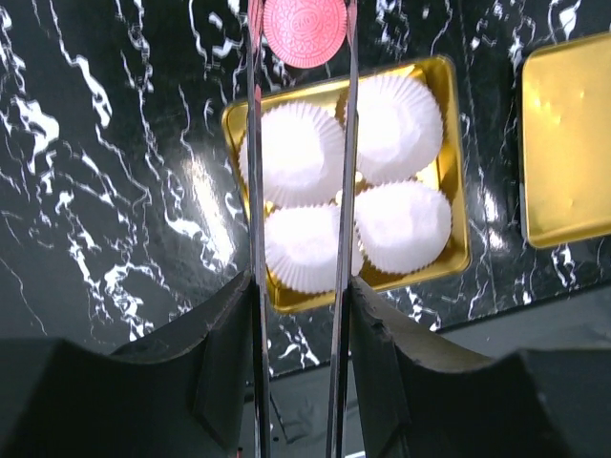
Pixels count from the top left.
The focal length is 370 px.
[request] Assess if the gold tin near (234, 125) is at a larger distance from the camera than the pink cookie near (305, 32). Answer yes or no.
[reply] Yes.
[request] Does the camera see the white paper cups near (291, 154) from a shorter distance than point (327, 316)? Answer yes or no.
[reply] Yes.
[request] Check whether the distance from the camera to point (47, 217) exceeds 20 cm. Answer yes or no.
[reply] Yes.
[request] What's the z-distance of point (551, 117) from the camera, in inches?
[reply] Approximately 13 in.
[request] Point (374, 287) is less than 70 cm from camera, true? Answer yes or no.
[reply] Yes.
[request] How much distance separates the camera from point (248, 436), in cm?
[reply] 40 cm from the camera.
